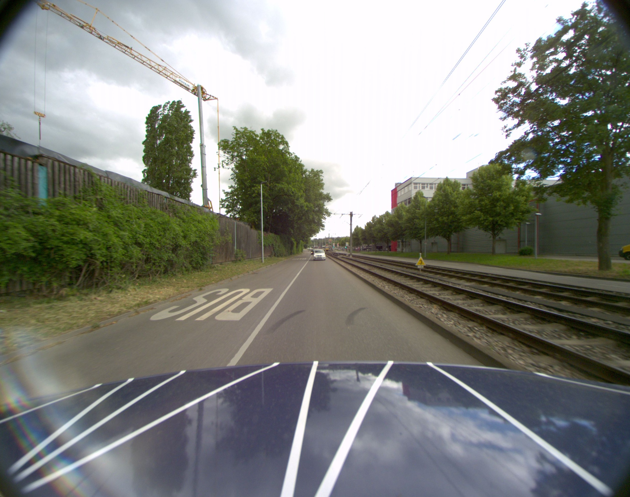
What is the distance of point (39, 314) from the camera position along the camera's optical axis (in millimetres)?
4589

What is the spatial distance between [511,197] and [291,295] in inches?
1306

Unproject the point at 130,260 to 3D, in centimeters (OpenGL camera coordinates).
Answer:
(-538, -28, -643)

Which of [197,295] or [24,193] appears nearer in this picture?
[24,193]

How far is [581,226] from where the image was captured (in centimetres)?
2552

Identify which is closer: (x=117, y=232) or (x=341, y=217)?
(x=117, y=232)

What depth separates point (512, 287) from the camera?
8937 mm

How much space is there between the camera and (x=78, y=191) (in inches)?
226

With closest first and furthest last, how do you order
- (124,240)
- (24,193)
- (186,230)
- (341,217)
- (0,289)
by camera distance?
(0,289) → (24,193) → (124,240) → (186,230) → (341,217)

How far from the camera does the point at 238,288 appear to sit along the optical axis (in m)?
9.79

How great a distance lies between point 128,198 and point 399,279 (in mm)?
12008

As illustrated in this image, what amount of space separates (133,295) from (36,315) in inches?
83.6

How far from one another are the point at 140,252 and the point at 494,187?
1406 inches

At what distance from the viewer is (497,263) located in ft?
72.1

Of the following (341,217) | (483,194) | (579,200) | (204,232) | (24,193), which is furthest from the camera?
(341,217)

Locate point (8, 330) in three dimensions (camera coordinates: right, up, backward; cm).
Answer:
(-554, -143, -399)

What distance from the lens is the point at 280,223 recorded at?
34851 millimetres

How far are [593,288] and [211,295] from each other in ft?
52.5

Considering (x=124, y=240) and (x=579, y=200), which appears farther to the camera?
(x=579, y=200)

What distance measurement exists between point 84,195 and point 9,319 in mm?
3223

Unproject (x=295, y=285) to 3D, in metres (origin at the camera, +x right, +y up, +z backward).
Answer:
(-0.96, -1.61, -10.18)

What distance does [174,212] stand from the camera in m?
9.49

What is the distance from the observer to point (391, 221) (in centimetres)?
5667
